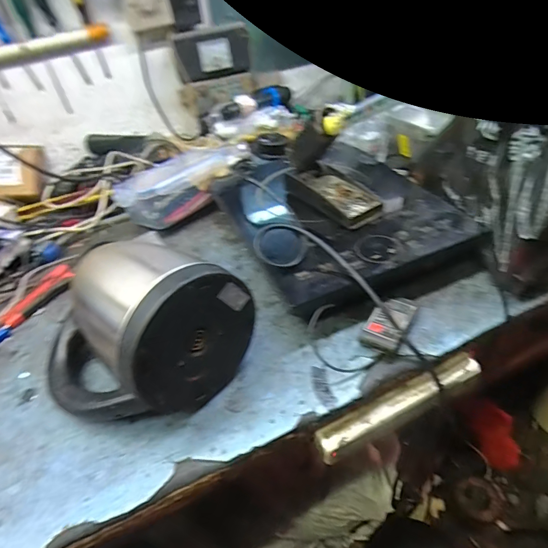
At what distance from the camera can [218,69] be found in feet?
2.83

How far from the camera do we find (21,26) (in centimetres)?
72.7

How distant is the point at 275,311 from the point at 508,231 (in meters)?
0.32

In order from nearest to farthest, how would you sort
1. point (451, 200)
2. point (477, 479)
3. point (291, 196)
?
point (451, 200) < point (291, 196) < point (477, 479)

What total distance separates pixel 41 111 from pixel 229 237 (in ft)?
1.81

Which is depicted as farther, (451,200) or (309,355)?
(451,200)

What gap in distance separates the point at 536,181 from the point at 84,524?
61.0cm

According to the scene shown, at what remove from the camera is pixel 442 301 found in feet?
1.69

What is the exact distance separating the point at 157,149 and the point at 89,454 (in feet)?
2.25

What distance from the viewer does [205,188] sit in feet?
2.42

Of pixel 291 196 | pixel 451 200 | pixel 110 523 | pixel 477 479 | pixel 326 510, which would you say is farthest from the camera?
pixel 477 479

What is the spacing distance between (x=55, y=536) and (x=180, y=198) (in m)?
0.52

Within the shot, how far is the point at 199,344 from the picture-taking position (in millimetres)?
404

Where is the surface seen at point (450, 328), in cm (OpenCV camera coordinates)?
(21.9, 6.8, 47.9)

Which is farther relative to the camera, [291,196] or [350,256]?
[291,196]

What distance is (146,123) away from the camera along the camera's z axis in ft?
3.11

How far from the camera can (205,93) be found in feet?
2.94

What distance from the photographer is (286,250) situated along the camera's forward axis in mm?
546

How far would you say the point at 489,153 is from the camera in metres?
0.51

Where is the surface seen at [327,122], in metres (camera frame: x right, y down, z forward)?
(0.073, -0.205, 0.523)

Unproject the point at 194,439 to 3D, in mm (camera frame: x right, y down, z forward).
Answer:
(-84, 174, 405)

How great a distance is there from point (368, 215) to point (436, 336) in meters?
0.20
